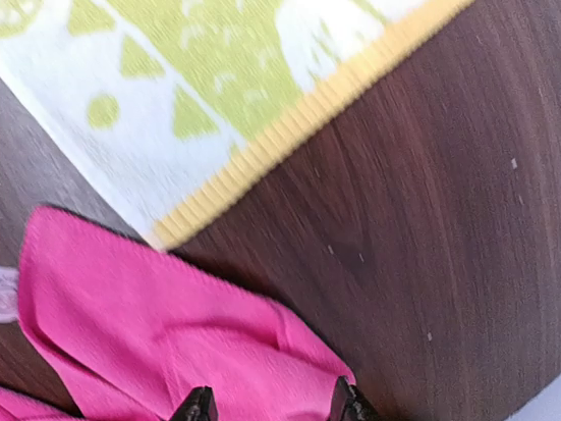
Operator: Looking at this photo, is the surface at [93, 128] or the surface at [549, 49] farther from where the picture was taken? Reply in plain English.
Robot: Looks like the surface at [549, 49].
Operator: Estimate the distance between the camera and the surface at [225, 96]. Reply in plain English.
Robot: 134mm.
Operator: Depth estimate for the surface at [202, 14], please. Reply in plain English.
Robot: Its depth is about 123mm.
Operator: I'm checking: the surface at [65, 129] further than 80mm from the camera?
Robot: yes
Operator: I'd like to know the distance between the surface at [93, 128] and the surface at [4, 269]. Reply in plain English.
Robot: The distance is about 90mm.
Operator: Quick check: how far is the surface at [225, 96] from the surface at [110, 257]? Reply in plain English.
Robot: It comes to 86mm.
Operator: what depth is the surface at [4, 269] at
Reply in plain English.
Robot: The camera is 135mm from the surface at [4, 269].
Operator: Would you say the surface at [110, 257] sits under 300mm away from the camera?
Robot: yes
